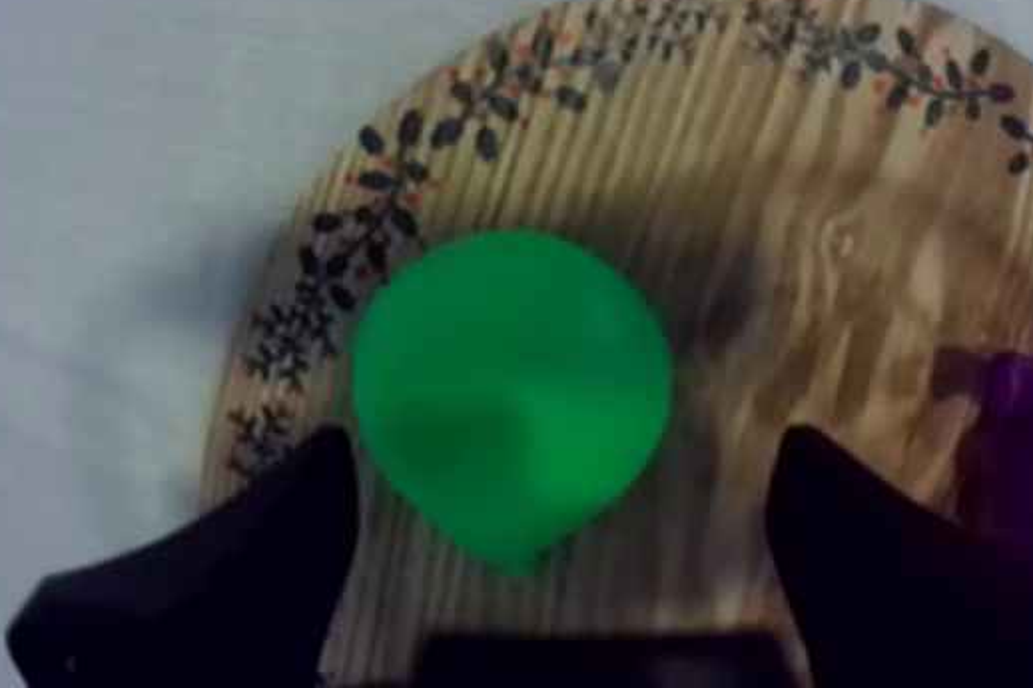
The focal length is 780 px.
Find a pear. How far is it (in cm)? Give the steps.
Location: (509, 387)
Opposite edges: (400, 273), (621, 494)
Apparent size = √((621 − 400)² + (494 − 273)²) = 313 px
True size ≈ 6.6 cm
Depth = focal length × true size / apparent size = 780 × 6.6 / 313 = 16.4 cm
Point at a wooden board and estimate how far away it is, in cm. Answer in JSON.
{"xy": [840, 198], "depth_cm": 20.2}
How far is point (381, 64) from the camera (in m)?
0.206
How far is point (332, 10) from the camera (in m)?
0.205
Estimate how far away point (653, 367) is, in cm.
16.0
